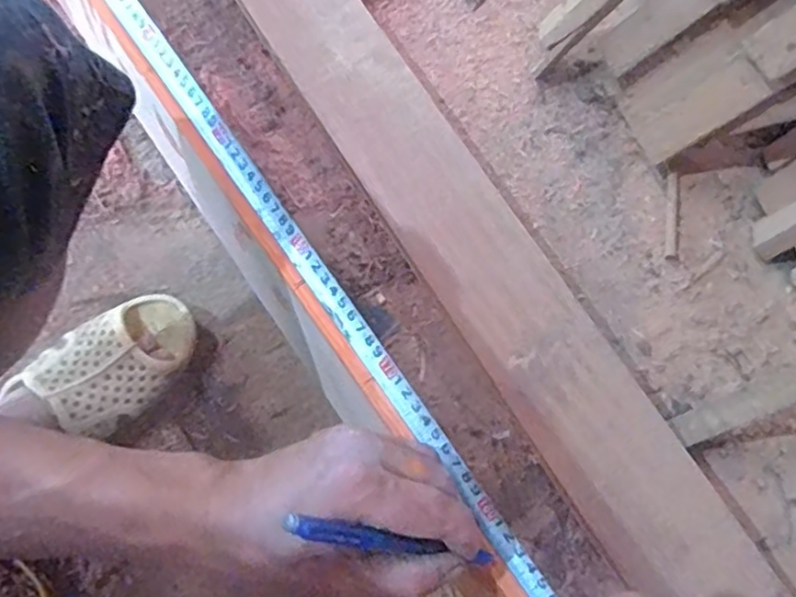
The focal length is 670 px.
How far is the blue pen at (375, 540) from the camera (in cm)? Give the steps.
Edges: (283, 523), (490, 564)
Real span across the line of sight ≈ 10.0 cm
Span in the image = √((490 − 283)² + (564 − 523)²) = 211 px
Depth = focal length × real span ÷ span in the image = 670 × 10.0 ÷ 211 = 31.8 cm
